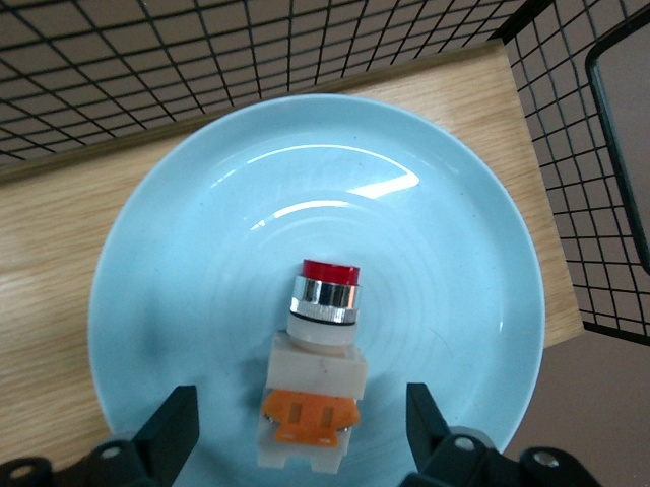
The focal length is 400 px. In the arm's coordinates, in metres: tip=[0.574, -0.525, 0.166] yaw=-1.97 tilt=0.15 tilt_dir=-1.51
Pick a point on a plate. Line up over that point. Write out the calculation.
Plate: at (337, 178)
Going straight down, the gripper lands at: (303, 396)
Gap right in the picture: about 0.017 m
Gap up in the picture: about 0.091 m
Picture right, in the arm's axes = (cos(yaw), sin(yaw)) = (cos(-1.97), sin(-1.97)) = (-0.389, -0.921)
Picture up, in the arm's axes = (-sin(yaw), cos(yaw)) = (0.921, -0.389)
Move = gap right * picture right + gap up * picture up = 0.017 * (-0.389, -0.921) + 0.091 * (0.921, -0.389) = (0.077, -0.051) m
New position = tip + move = (0.574, -0.525) + (0.077, -0.051) = (0.651, -0.576) m
Distance to move = sqrt(0.077^2 + (-0.051)^2) = 0.092 m
Lined up before the move (within 0.02 m)? 0.092 >= 0.02, so no
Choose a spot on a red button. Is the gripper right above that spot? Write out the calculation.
Red button: at (319, 271)
Going straight down, the gripper lands at: (303, 396)
Gap right in the picture: about 0.006 m
Gap up in the picture: about 0.053 m
Picture right, in the arm's axes = (cos(yaw), sin(yaw)) = (cos(-1.97), sin(-1.97)) = (-0.389, -0.921)
Picture up, in the arm's axes = (-sin(yaw), cos(yaw)) = (0.921, -0.389)
Move = gap right * picture right + gap up * picture up = 0.006 * (-0.389, -0.921) + 0.053 * (0.921, -0.389) = (0.046, -0.026) m
New position = tip + move = (0.574, -0.525) + (0.046, -0.026) = (0.620, -0.551) m
Distance to move = sqrt(0.046^2 + (-0.026)^2) = 0.053 m
Lined up (within 0.02 m)? 0.053 >= 0.02, so no
